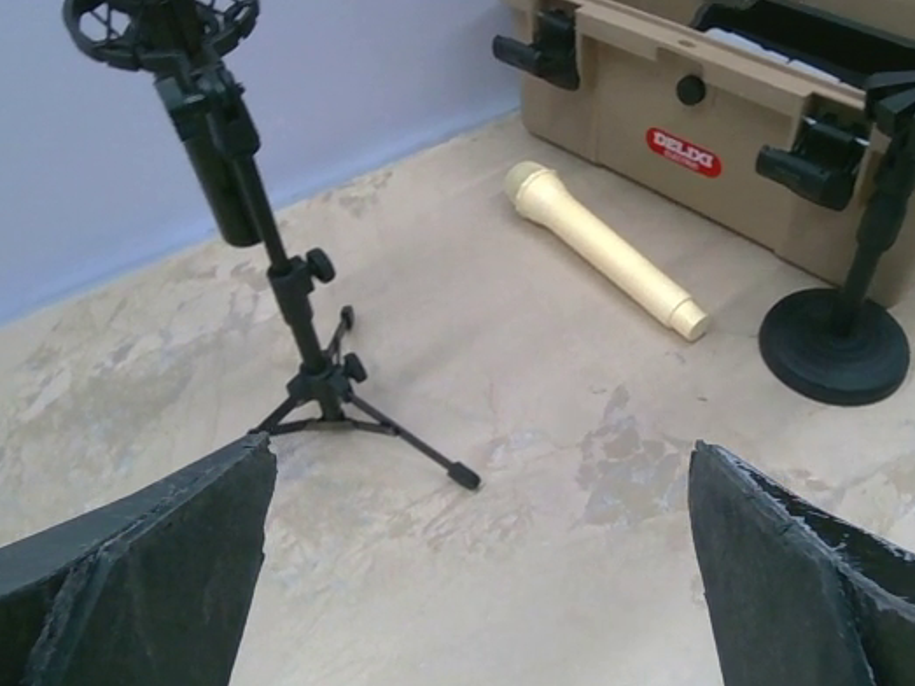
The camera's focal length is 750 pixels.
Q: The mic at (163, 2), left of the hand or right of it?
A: Left
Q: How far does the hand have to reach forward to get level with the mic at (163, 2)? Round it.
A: 28 centimeters
